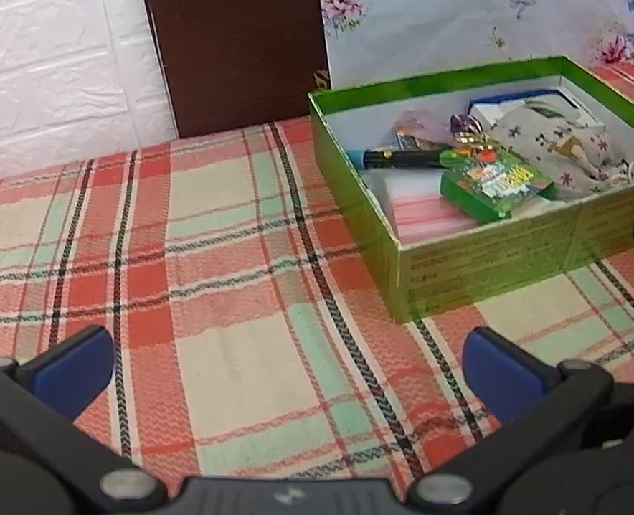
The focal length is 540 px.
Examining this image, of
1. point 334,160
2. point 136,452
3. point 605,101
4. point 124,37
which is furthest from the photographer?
point 124,37

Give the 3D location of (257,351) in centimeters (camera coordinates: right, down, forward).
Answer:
(-3.7, 5.9, 33.1)

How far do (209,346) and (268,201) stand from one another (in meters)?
0.153

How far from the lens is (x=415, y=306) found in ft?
1.086

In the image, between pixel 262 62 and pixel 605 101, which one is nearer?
pixel 605 101

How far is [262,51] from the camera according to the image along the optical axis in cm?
50.6

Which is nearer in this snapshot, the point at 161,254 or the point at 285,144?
the point at 161,254

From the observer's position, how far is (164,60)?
494mm

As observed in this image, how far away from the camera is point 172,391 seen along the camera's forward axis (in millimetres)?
311

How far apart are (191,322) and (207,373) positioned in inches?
1.76

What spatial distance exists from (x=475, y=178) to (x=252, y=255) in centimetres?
17.0

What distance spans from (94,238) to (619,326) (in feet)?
1.342

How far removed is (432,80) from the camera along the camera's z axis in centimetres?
45.6

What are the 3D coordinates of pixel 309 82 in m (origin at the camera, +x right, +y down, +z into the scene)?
(-0.007, -0.182, 0.539)

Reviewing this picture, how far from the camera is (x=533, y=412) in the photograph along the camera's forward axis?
80 millimetres

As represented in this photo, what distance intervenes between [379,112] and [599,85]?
0.215 meters

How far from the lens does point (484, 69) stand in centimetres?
46.2

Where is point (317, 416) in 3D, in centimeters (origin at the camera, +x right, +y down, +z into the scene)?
(0.1, 8.9, 29.2)

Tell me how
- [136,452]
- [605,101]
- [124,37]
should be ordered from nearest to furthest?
[136,452]
[605,101]
[124,37]

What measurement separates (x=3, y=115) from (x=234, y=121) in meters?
0.256

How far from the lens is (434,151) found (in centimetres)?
40.3

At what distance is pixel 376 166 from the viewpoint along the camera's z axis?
0.433 m
